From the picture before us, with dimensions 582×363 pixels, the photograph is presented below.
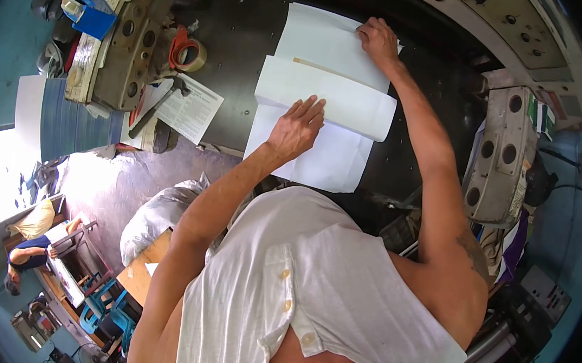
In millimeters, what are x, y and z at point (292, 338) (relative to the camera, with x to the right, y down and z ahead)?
(3, 142, 157)

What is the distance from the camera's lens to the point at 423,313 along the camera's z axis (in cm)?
14.9

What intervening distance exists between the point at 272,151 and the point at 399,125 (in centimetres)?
36.6

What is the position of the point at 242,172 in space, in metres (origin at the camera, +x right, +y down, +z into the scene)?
(-0.090, -0.016, 0.399)

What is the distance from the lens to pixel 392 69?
39.2 cm

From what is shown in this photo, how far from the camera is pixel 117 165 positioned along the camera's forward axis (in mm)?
1518

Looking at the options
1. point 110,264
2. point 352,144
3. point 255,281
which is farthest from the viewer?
point 110,264

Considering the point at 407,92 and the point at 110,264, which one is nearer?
the point at 407,92

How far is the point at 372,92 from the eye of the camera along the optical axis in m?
0.45

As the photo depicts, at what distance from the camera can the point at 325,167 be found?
578mm

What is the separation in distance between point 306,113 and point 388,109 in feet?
0.66

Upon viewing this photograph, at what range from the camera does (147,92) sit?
20.52 inches

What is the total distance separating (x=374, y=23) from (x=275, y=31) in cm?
26.5

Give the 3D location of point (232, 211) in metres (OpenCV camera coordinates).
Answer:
(-0.107, 0.055, 0.386)

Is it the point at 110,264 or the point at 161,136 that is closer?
the point at 161,136

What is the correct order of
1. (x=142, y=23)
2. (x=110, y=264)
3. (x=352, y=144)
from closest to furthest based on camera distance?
(x=142, y=23)
(x=352, y=144)
(x=110, y=264)

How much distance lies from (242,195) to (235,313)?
0.24m

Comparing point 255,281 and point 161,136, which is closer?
point 255,281

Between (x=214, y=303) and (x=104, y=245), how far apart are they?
2678 millimetres

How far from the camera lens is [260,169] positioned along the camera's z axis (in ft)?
1.35

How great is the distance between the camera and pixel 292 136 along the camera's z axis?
16.31 inches

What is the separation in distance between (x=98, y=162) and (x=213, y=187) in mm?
2125

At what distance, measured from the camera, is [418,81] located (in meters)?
0.50
